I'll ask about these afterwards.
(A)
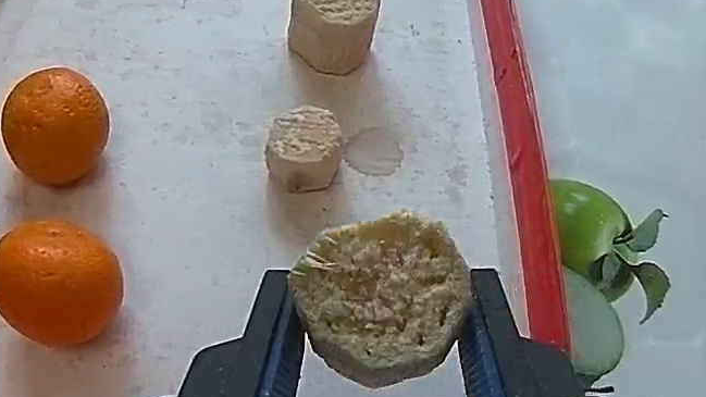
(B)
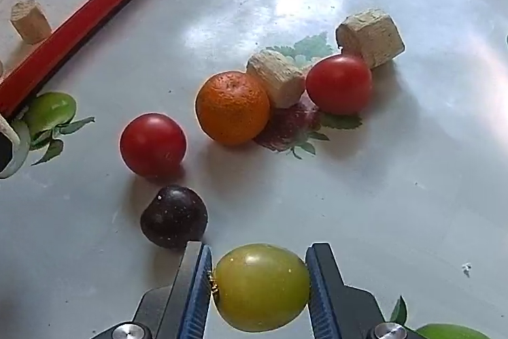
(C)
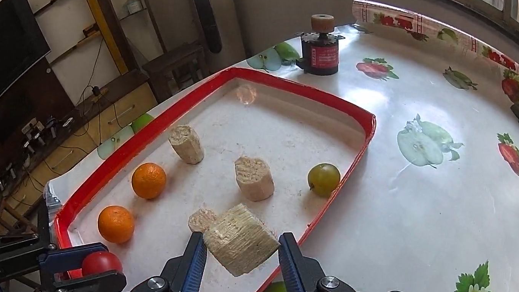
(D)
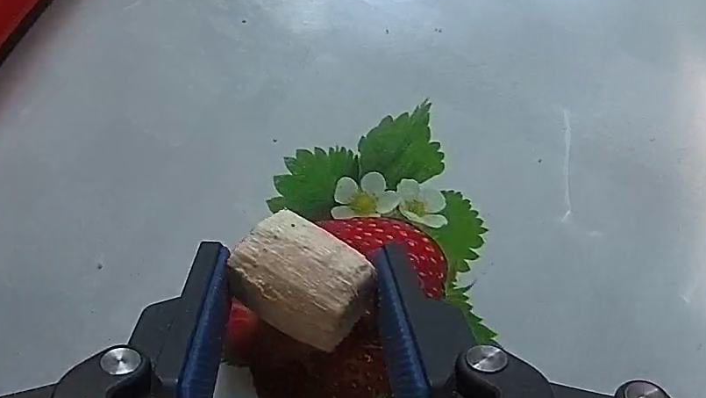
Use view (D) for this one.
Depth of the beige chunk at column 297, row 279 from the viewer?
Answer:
Its depth is about 0.111 meters.
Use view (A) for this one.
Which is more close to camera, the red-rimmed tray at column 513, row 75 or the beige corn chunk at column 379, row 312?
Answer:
The beige corn chunk is closest.
